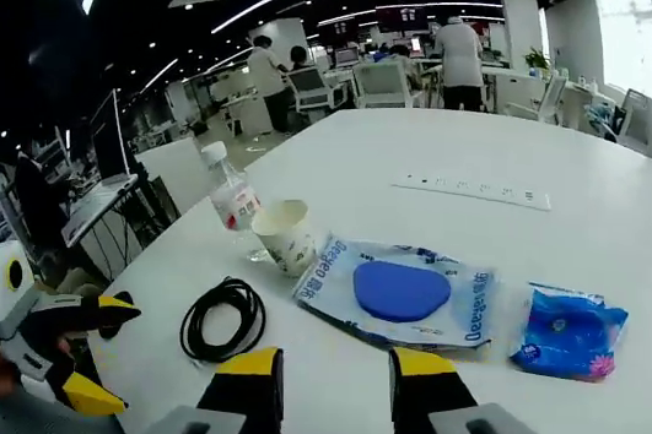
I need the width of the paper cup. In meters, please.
approx. 0.058m
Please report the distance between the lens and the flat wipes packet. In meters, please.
approx. 0.257m
